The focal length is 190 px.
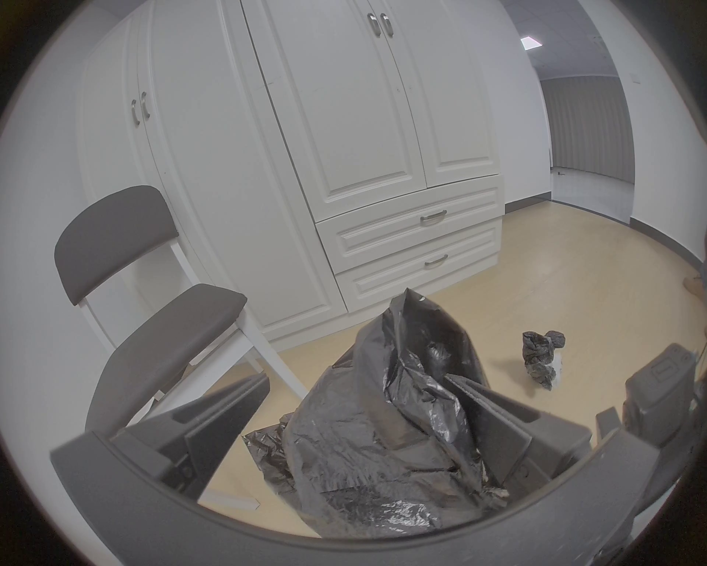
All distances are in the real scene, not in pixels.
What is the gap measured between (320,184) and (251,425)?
2.667 ft

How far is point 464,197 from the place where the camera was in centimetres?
61.8

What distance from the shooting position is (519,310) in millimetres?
572

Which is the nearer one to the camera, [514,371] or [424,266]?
[514,371]

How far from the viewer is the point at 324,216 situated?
56.0 cm

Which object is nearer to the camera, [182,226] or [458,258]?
[182,226]

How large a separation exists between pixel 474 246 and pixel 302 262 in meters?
0.71

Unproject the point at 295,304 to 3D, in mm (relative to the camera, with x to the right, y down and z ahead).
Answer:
(-209, 77, 680)

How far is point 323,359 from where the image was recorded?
69.0cm

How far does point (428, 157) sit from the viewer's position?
1.772ft

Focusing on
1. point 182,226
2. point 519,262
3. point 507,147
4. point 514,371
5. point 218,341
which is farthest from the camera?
point 507,147

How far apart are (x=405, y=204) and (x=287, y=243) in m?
0.40

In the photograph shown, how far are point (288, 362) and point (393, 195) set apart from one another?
73.1 cm

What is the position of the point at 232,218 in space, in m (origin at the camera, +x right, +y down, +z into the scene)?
(-0.359, -0.196, 0.496)

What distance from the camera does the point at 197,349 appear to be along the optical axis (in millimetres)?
215

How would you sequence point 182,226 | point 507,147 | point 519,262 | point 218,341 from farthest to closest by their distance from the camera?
point 507,147
point 519,262
point 182,226
point 218,341

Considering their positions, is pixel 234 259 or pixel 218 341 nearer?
pixel 218 341

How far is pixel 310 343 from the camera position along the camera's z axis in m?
0.78

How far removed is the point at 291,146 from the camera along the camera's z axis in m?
0.45

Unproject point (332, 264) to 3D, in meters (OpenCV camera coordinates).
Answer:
(-0.067, -0.066, 0.632)

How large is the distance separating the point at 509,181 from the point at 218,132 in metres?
1.95

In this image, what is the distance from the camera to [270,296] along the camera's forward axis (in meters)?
0.64

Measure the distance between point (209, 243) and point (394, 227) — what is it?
0.60 metres
